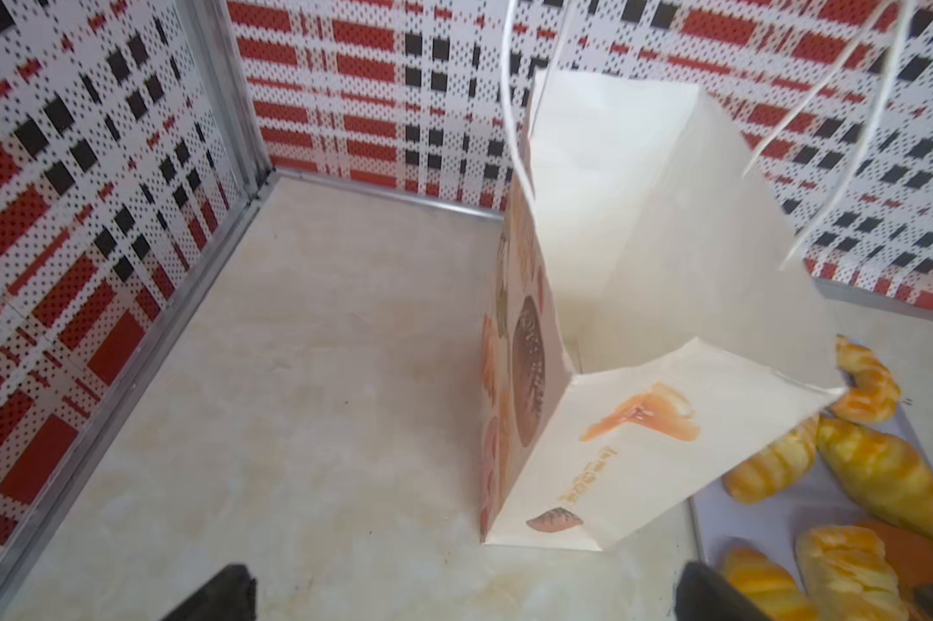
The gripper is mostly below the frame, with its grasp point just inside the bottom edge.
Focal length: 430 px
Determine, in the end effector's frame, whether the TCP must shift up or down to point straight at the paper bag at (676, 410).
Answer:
Down
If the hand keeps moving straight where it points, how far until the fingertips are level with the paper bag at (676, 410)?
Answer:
95 mm
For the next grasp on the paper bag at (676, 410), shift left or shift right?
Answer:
Right
